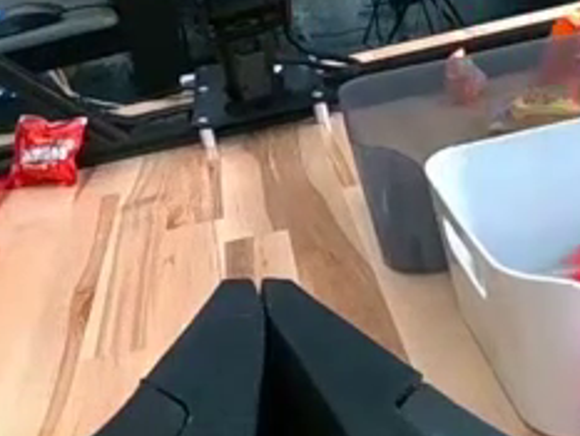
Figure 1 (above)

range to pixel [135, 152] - 75.8 cm
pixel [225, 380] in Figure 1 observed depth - 7.6 cm
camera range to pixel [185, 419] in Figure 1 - 6.8 cm
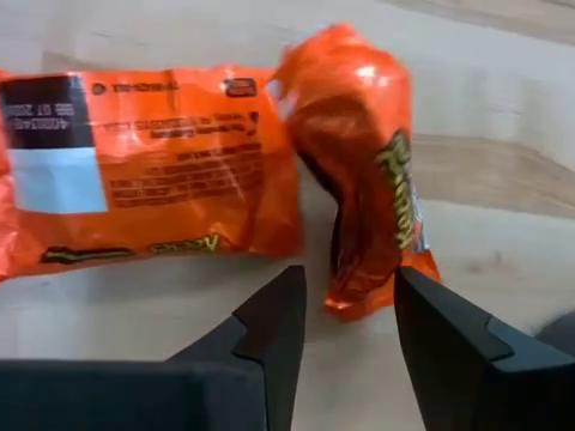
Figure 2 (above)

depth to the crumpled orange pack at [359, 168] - 8.3 cm
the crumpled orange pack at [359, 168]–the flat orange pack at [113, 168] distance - 5.6 cm
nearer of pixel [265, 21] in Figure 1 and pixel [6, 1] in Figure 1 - pixel [265, 21] in Figure 1
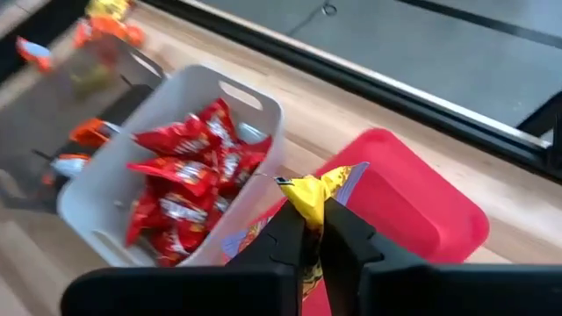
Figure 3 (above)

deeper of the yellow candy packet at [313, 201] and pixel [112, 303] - the yellow candy packet at [313, 201]
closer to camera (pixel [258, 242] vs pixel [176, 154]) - pixel [258, 242]
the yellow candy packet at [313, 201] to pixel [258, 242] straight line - 2.5 cm
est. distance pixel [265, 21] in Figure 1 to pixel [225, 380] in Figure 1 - 68.1 cm
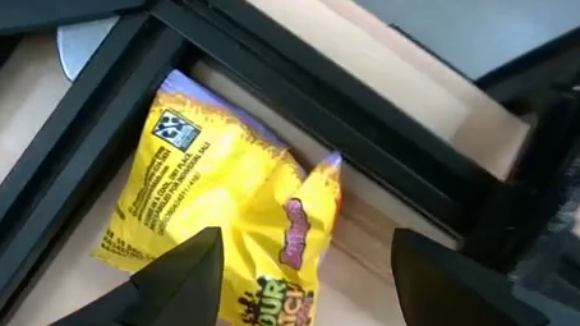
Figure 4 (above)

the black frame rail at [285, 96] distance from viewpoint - 12.6 cm
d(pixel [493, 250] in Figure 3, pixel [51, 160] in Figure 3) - 52.2 cm
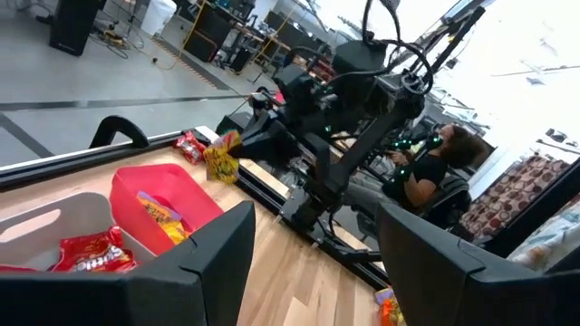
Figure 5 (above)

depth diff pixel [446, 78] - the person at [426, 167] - 269.4 cm
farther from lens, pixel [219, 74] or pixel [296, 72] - pixel [219, 74]
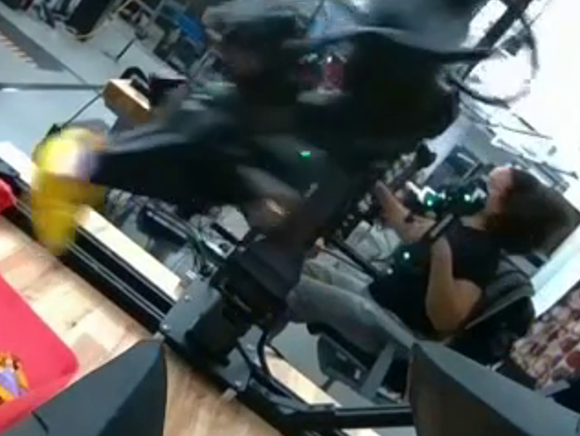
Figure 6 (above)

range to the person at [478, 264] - 202.4 cm
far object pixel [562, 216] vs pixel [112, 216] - pixel [112, 216]
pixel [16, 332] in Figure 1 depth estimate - 49.7 cm
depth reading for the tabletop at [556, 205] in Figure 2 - 12.3 cm
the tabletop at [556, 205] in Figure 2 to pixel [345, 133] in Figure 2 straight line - 9.1 cm
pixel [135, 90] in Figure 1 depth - 121.2 cm
